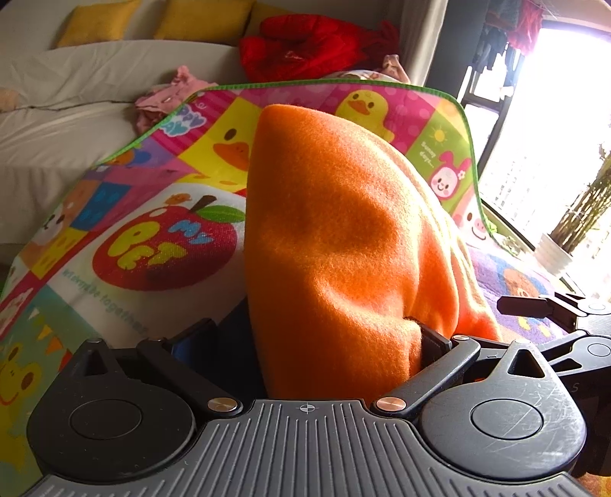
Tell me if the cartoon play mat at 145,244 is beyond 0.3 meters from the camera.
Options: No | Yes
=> No
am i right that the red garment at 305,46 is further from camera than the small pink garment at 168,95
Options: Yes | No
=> Yes
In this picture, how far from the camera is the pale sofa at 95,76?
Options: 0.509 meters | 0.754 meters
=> 0.754 meters
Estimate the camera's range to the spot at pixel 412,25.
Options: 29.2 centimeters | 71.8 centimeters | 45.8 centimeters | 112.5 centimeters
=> 71.8 centimeters
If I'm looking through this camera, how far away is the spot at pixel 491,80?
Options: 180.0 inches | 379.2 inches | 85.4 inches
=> 85.4 inches
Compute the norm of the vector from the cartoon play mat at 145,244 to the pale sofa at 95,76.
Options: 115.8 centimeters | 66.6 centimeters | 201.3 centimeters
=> 115.8 centimeters
